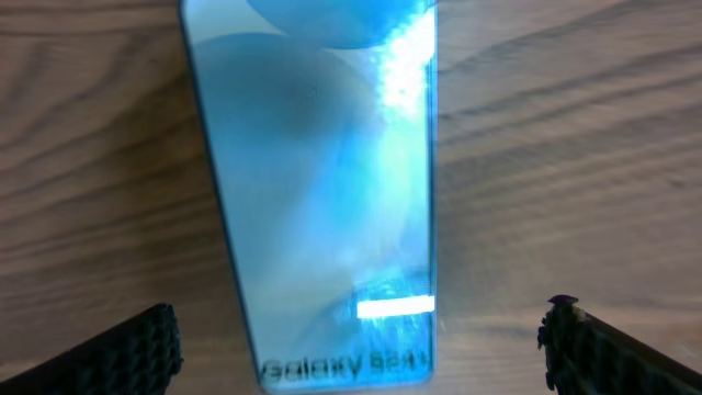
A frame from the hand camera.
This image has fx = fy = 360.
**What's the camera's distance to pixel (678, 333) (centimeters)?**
Around 16.0 centimeters.

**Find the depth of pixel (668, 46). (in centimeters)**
Somewhere near 11.9 centimeters.

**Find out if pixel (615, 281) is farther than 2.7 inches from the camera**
yes

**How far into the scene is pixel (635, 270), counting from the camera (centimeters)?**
Approximately 14.8 centimeters.

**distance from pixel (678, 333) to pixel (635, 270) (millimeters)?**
Straight line: 44 millimeters.

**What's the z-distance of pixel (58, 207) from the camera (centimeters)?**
It's roughly 13.0 centimeters from the lens.

